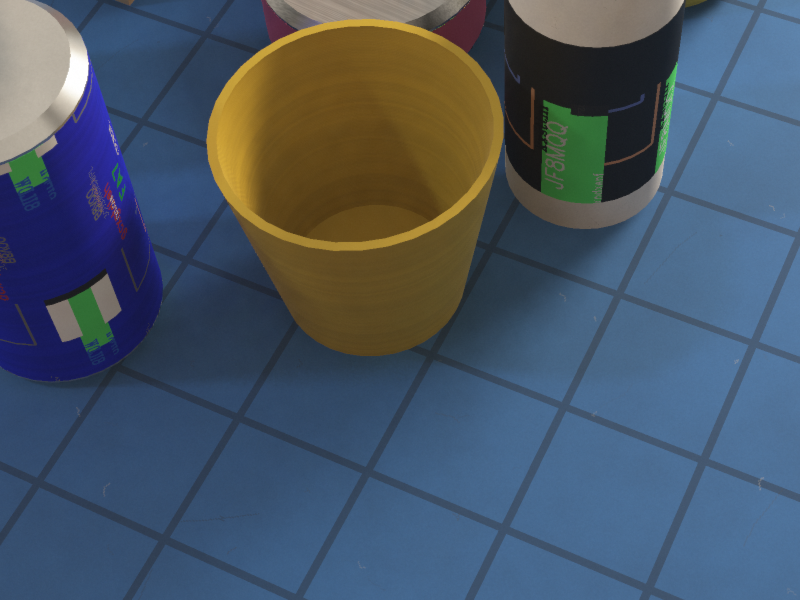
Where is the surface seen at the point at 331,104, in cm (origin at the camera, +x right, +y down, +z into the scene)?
(-2.3, -6.5, 51.5)

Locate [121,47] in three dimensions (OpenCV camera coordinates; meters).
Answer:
(-0.108, -0.098, 0.604)

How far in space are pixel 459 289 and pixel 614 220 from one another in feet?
0.22

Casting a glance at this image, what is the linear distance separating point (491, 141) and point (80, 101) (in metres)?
0.12

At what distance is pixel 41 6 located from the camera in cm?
45.0

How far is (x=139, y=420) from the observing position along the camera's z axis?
0.51m

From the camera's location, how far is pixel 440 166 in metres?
0.52

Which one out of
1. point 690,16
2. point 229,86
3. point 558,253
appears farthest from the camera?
point 690,16

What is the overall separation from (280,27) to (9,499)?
0.645 feet

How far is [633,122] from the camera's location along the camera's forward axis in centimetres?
50.0

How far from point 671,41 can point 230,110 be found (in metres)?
0.14

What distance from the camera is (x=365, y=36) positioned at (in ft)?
1.63

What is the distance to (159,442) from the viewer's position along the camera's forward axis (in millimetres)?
508

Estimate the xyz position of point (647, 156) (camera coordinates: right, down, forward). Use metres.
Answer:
(0.083, -0.048, 0.521)

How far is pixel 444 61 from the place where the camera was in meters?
0.49

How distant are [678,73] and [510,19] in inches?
4.70

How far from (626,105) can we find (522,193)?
66 millimetres

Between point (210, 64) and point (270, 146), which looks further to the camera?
point (210, 64)

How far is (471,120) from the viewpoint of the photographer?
492 millimetres

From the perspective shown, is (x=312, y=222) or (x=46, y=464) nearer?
(x=46, y=464)

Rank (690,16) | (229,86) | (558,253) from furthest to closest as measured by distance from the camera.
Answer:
(690,16) > (558,253) > (229,86)

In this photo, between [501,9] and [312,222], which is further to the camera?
[501,9]

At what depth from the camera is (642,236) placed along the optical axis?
0.54 m
